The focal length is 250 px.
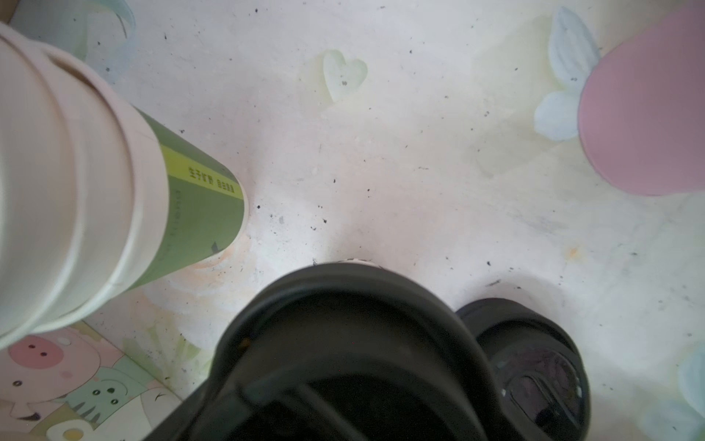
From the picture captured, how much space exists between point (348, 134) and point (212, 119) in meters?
0.10

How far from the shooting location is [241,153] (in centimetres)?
18.7

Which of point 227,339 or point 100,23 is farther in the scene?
point 100,23

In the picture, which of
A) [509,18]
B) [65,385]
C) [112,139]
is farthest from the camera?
[509,18]

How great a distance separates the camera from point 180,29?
0.18 metres

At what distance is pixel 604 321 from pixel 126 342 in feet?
1.20

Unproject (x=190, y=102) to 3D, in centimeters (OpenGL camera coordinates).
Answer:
(-11.8, 9.3, -18.7)

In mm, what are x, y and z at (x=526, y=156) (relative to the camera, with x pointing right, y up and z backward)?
(131, 52, -178)

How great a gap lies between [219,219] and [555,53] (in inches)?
9.77

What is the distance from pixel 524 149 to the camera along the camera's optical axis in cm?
17.8

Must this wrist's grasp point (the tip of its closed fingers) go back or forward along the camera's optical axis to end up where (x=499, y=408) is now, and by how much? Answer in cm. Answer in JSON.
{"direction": "back", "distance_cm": 2.6}

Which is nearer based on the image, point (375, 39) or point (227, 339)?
point (227, 339)

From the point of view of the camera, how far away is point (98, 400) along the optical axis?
160 mm

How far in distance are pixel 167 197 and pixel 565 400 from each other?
0.23 meters

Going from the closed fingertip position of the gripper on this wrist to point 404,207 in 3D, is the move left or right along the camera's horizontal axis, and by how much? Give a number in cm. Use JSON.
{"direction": "right", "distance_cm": 4.5}

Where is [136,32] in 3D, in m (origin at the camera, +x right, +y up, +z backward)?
(-0.158, 0.142, -0.186)

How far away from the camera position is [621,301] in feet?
0.59

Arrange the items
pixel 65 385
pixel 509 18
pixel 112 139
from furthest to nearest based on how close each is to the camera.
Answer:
pixel 509 18 > pixel 65 385 > pixel 112 139

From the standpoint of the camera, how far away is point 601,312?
0.592 ft

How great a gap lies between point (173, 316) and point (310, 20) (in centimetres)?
23.5

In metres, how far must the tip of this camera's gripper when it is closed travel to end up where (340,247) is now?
0.10

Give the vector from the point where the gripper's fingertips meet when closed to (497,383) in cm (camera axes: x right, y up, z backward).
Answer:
(9.1, -3.3, -5.2)

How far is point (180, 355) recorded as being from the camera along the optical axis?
0.20m

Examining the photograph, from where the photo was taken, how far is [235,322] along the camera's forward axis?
0.234 feet

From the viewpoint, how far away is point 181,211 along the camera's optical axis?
10.1 cm

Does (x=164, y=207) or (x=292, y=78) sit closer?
(x=164, y=207)

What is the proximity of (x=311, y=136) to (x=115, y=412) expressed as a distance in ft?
0.72
